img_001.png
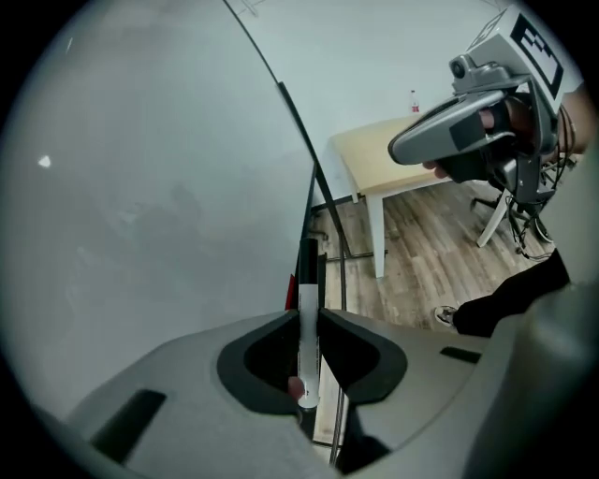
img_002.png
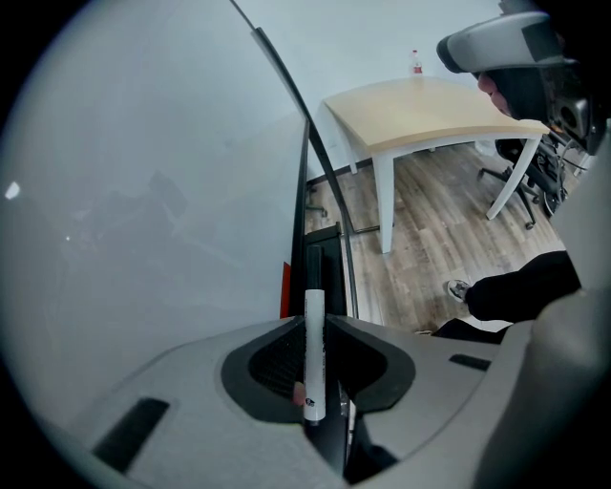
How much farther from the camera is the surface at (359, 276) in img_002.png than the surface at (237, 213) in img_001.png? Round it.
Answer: 30 in
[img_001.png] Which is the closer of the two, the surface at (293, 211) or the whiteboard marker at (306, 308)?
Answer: The whiteboard marker at (306, 308)
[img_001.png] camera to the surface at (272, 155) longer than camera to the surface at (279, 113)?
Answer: No
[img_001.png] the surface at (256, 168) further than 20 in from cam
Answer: No
